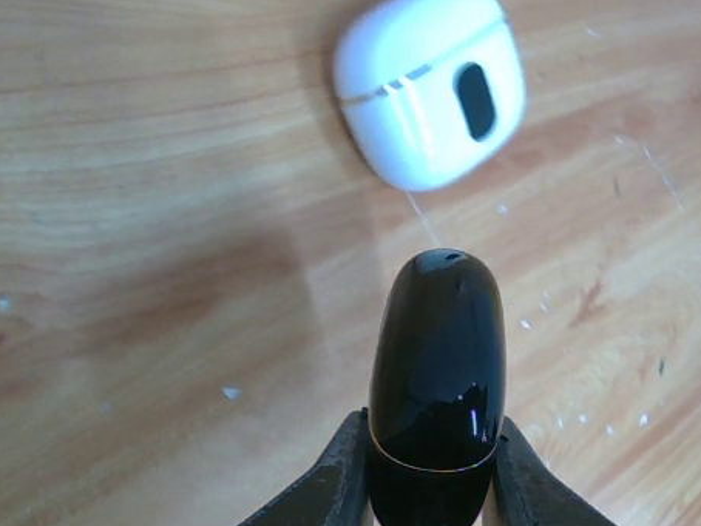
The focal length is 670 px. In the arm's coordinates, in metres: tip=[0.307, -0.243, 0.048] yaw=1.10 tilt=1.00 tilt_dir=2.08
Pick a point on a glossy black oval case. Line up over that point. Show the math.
Glossy black oval case: pixel (437, 383)
Spot straight below the gripper: (332, 399)
Offset right in the image ≈ -0.024 m (measured in the arm's xy plane; from this camera angle, the point appears right of the landing spot)
Offset up in the image ≈ 0.017 m
Image right, in the arm's axes = (cos(yaw), sin(yaw)) = (cos(1.10), sin(1.10)) = (0.454, 0.891)
Image up, in the arm's axes = (-sin(yaw), cos(yaw)) = (-0.891, 0.454)
Move = offset right × image right + offset up × image up = -0.024 × (0.454, 0.891) + 0.017 × (-0.891, 0.454) = (-0.026, -0.014) m
New position = tip + move = (0.307, -0.243) + (-0.026, -0.014) = (0.281, -0.257) m
Length of the move = √((-0.026)² + (-0.014)²) = 0.030 m
Already lined up (within 0.02 m)? 0.030 ≥ 0.02, so no
